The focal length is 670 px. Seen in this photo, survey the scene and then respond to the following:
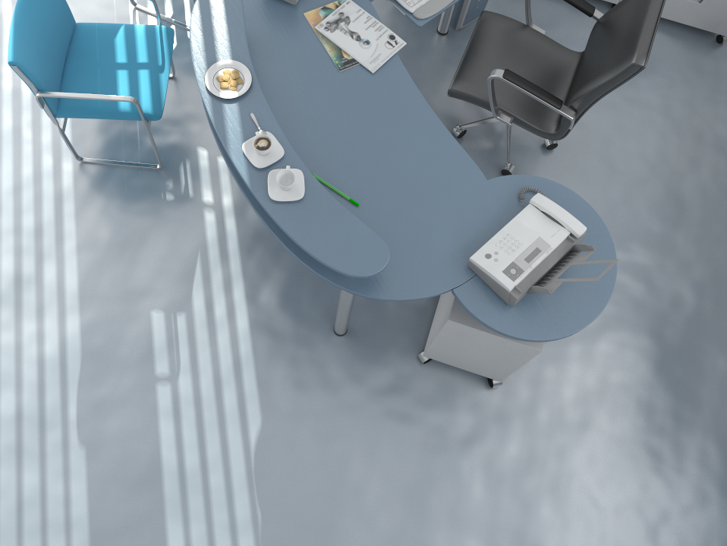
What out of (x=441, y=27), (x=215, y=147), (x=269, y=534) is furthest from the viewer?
(x=441, y=27)

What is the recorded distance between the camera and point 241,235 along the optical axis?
309 centimetres

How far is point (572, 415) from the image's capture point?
293 centimetres

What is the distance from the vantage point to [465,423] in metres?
2.87

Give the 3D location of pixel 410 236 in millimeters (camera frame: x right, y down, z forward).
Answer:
(161, -126, 2325)

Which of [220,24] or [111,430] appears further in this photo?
[111,430]

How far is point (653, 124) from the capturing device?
351cm

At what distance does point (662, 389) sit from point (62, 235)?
9.09ft

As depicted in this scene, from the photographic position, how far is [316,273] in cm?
225

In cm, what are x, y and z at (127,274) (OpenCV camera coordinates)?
(-105, 1, 298)

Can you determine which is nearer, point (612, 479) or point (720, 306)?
point (612, 479)

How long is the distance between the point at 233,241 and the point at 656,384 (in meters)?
2.01

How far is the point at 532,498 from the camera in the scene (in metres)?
2.79

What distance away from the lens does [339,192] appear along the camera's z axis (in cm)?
235

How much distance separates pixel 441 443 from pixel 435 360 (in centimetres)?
35

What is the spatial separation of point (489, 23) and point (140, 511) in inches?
101

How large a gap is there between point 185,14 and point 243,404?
6.77 feet

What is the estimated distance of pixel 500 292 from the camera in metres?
2.25

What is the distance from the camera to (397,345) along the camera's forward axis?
2969 millimetres

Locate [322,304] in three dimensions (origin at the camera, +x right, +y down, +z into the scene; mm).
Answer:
(-182, 142, 3005)

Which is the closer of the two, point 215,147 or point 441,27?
point 215,147

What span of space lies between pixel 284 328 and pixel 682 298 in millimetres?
1861

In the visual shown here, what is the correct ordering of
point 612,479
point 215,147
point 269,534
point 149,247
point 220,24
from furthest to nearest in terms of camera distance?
point 215,147 > point 149,247 > point 612,479 > point 269,534 > point 220,24
